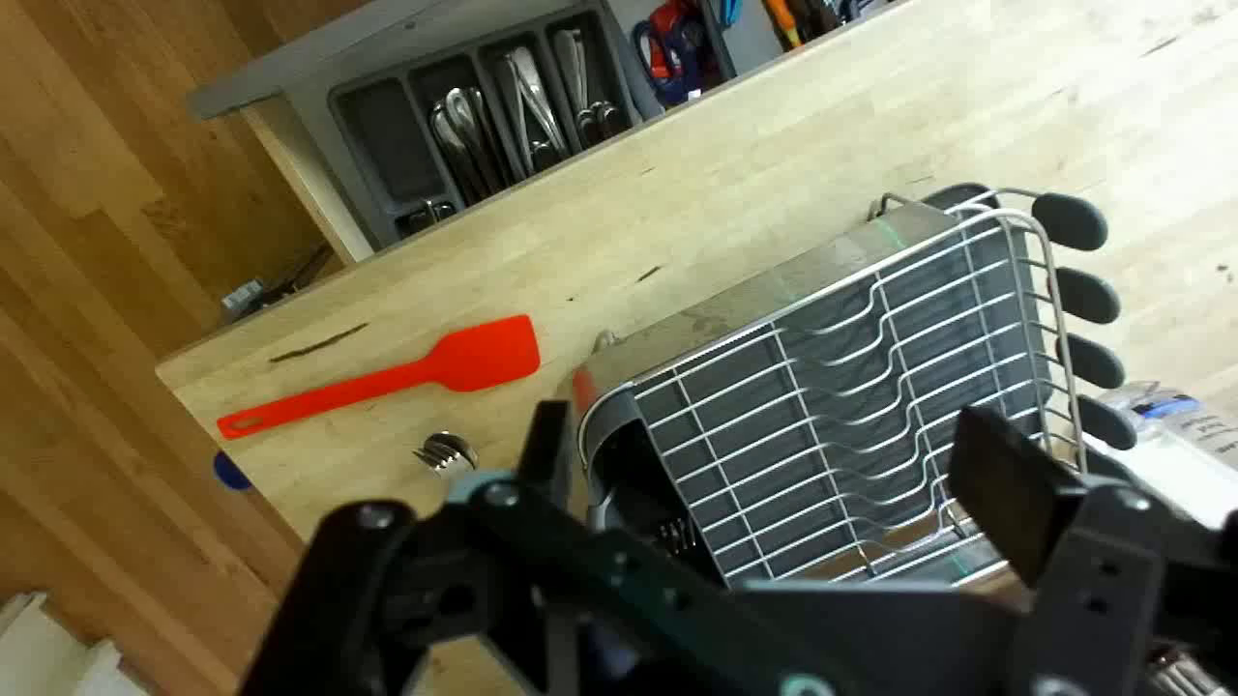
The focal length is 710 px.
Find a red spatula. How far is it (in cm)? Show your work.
Location: (488, 353)
Opposite edges: (216, 425), (537, 342)
Apparent span = √((537 - 216)² + (425 - 342)²) = 332 px
True span ≈ 26.3 cm
Depth = focal length × true span / apparent span = 710 × 26.3 / 332 = 56.2 cm
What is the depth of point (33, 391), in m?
1.443
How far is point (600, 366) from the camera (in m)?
0.528
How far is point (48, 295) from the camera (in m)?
1.371
